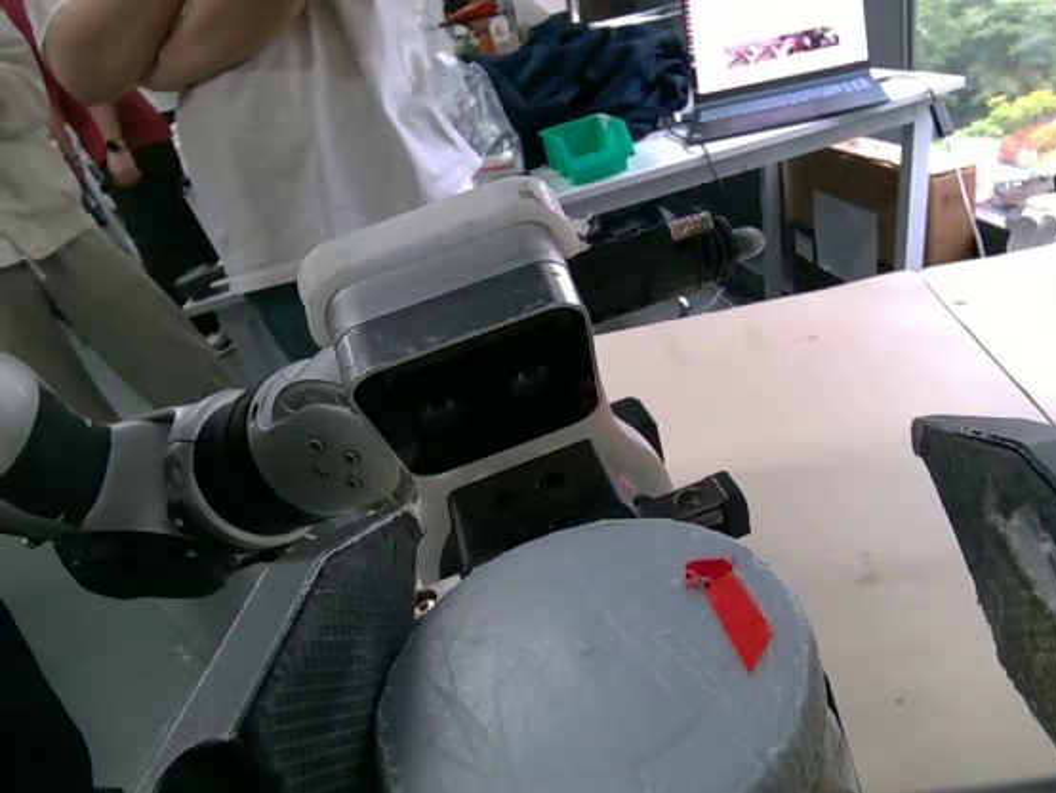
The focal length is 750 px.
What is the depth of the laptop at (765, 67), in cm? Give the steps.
Actual size ≈ 30.4 cm
Edges: (693, 71), (869, 63)
Size in the image = √((869 − 693)² + (71 − 63)²) = 176 px
Distance from the camera = focal length × actual size / size in the image = 750 × 30.4 / 176 = 129.5 cm
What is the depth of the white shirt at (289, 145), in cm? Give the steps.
Actual size ≈ 32.7 cm
Edges: (197, 191), (430, 78)
Size in the image = √((430 − 197)² + (191 − 78)²) = 259 px
Distance from the camera = focal length × actual size / size in the image = 750 × 32.7 / 259 = 94.7 cm
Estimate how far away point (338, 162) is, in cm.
93.0
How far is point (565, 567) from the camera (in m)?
0.098
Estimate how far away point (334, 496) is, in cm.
27.8
